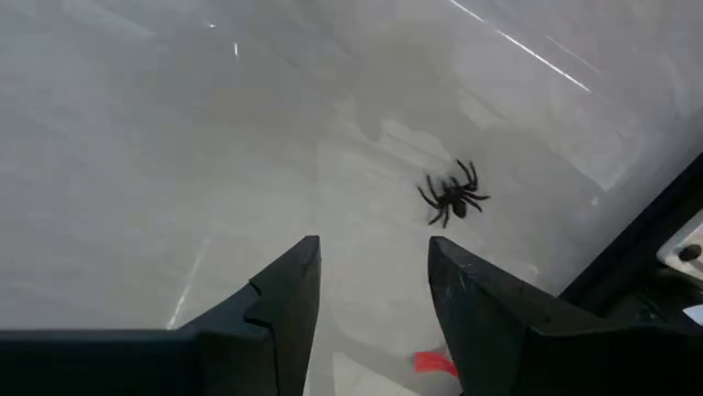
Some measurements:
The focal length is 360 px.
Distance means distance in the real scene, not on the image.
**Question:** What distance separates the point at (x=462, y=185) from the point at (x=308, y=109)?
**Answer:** 75mm.

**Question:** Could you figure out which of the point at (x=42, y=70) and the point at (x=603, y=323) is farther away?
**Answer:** The point at (x=42, y=70).

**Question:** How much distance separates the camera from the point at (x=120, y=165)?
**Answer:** 134mm.

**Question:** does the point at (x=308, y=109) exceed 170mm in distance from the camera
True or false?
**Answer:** False.

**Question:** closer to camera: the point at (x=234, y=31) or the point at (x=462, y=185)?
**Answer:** The point at (x=234, y=31).

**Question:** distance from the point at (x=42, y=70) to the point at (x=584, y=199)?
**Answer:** 223mm.

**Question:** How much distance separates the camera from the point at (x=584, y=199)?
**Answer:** 170mm.

